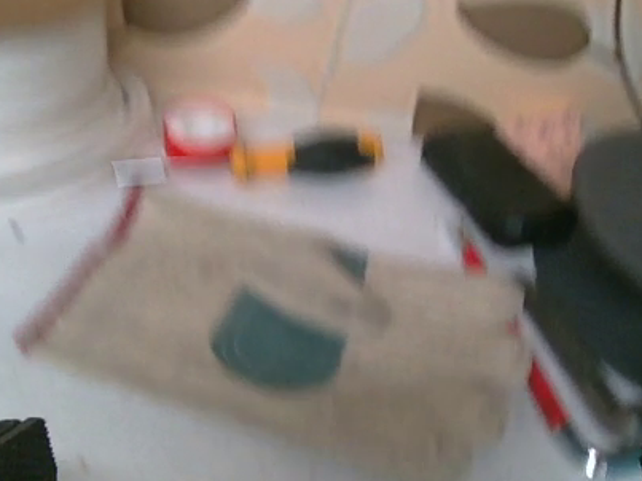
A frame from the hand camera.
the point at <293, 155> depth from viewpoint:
17 inches.
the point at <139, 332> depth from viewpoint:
13 inches.
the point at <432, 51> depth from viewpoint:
19 inches.
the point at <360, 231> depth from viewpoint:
16 inches.
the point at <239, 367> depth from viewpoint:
12 inches.
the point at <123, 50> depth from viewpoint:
19 inches.
